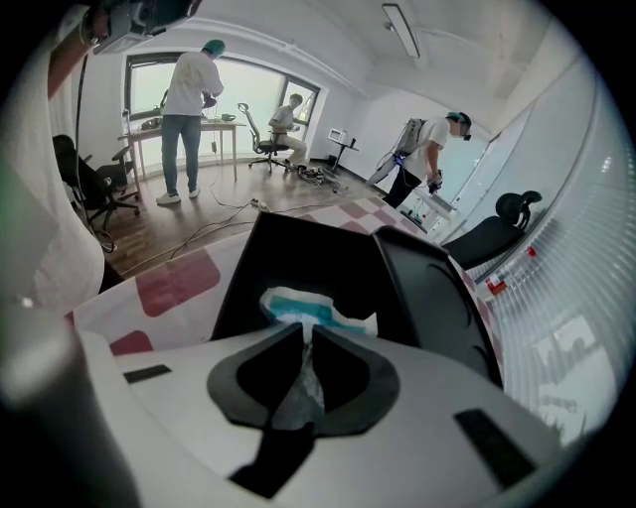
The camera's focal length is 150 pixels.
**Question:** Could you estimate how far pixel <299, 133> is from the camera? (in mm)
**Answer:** Estimated at 3101 mm.

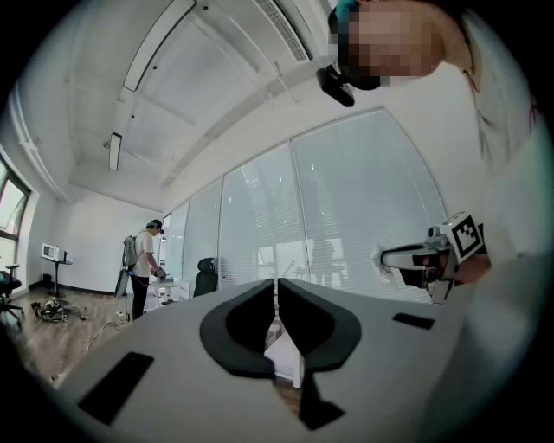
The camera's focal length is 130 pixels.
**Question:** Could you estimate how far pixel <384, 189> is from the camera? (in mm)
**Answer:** Estimated at 801 mm.

